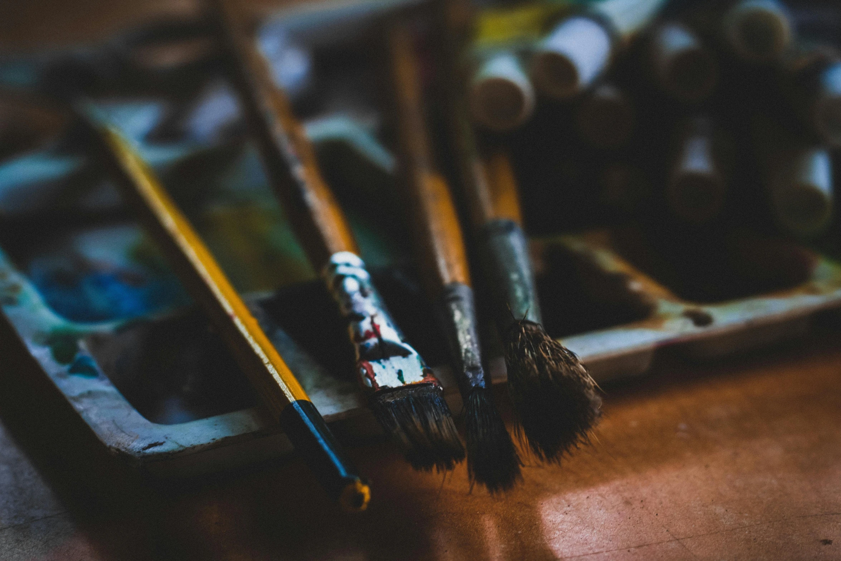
camera to the metal ferrule at (372, 329) distance pls
(in mm) Answer: That's 172 millimeters.
will need to grip the paintbrush at (446, 275), how wide is it
(in mm) Answer: It measures about 11 millimeters.
From this vantage point, how far off is the paintbrush at (446, 275), in mm? Answer: Looks like 189 millimeters.
